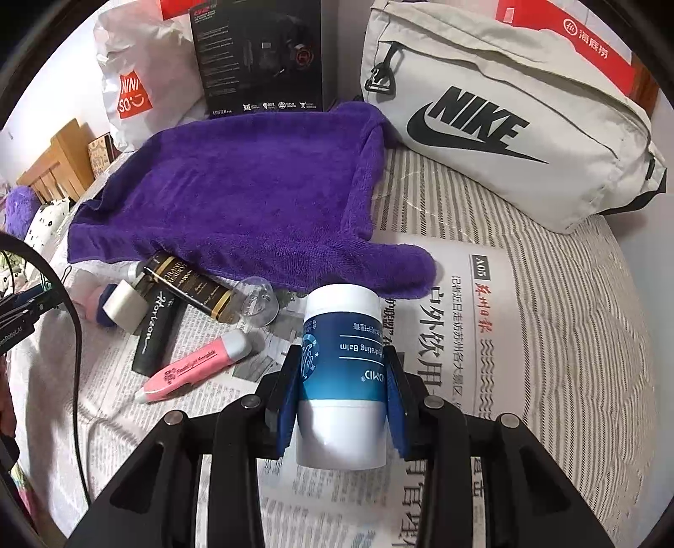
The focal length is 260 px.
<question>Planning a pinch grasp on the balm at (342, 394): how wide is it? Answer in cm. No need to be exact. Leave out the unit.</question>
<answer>3</answer>
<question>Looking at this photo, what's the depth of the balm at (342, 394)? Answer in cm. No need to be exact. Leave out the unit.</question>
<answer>8</answer>
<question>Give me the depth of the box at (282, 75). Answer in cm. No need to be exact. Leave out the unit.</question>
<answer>28</answer>
